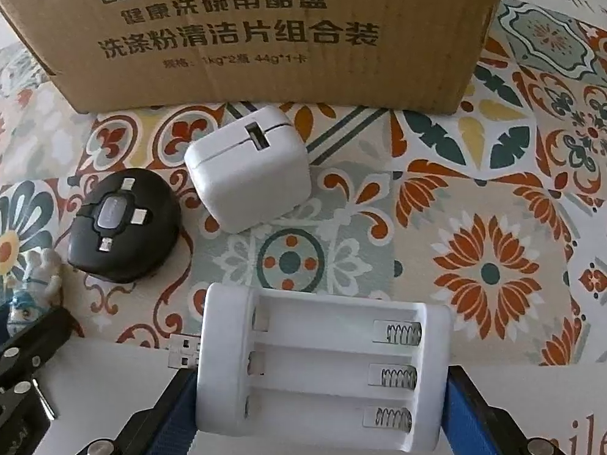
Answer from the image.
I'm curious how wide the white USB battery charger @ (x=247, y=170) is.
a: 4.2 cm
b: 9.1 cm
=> a
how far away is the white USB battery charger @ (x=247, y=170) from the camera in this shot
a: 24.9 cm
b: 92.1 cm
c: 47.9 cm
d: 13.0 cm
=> d
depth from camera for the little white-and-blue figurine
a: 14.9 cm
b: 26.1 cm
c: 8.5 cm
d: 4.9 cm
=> a
